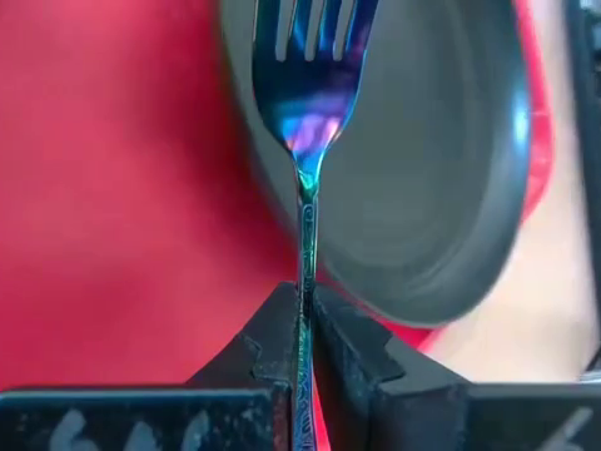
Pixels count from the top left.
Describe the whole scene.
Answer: Two dark gripper fingers at the bottom of the view hold a fork with a blue, purple and teal metallic sheen. Behind it, out of focus, is a rounded dark grey dish on a bright red surface. A pale beige area and part of a dark object can be seen at the right.
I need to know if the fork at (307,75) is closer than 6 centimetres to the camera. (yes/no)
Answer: No
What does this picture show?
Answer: A robot gripper holds a shiny, iridescent fork upright in front of a dark grey dish on a red surface.
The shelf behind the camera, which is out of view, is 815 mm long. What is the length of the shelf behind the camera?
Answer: 815 mm
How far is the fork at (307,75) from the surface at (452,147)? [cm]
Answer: About 17.0 centimetres
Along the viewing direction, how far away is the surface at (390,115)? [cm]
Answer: About 20.6 centimetres
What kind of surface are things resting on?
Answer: There is a smooth red surface, with a pale beige area beyond it on the right.
